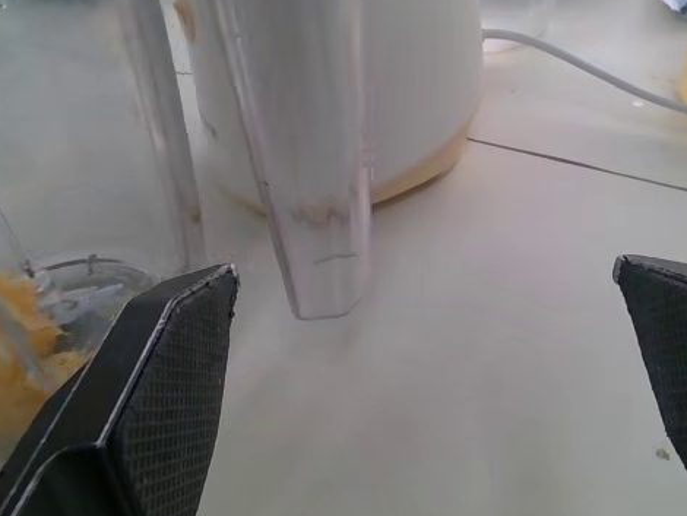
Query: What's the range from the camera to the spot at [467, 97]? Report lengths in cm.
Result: 26.0 centimetres
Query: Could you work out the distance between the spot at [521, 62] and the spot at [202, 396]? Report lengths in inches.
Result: 12.7 inches
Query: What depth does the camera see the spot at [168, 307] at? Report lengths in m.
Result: 0.077 metres
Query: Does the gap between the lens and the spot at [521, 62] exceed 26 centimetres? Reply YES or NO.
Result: YES
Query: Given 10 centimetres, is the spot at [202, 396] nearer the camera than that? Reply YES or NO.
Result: YES
